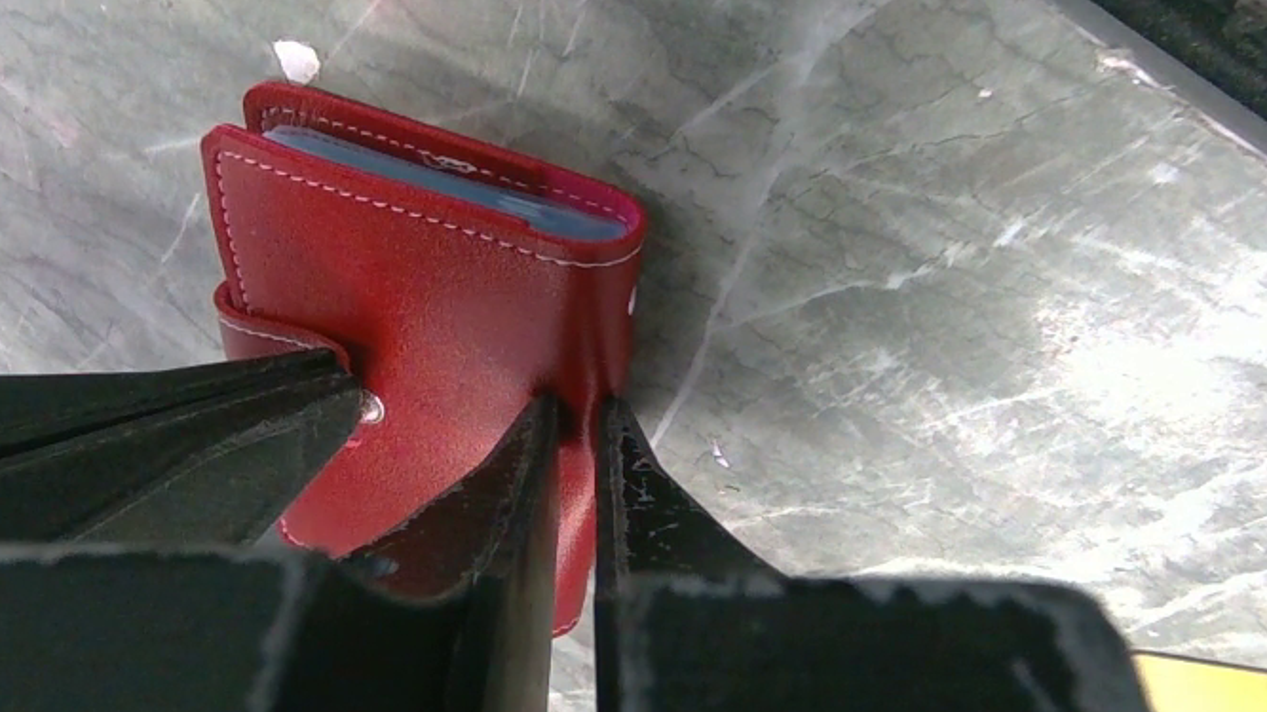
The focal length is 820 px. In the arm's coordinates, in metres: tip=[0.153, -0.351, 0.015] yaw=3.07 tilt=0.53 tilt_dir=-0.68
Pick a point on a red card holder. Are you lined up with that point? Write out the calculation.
Red card holder: pixel (468, 306)
Going straight down, the gripper lands at: (604, 392)
Gap right in the image ≈ -0.016 m
Gap up in the image ≈ 0.026 m
Image right, in the arm's axes = (cos(yaw), sin(yaw)) = (cos(3.07), sin(3.07)) = (-0.997, 0.072)
Image up, in the arm's axes = (-sin(yaw), cos(yaw)) = (-0.072, -0.997)
Move = gap right × image right + gap up × image up = -0.016 × (-0.997, 0.072) + 0.026 × (-0.072, -0.997) = (0.014, -0.027) m
Goal = tip + move = (0.153, -0.351) + (0.014, -0.027) = (0.167, -0.378) m
Length of the move = √(0.014² + (-0.027)²) = 0.030 m
Lined up (within 0.02 m)? 0.030 ≥ 0.02, so no
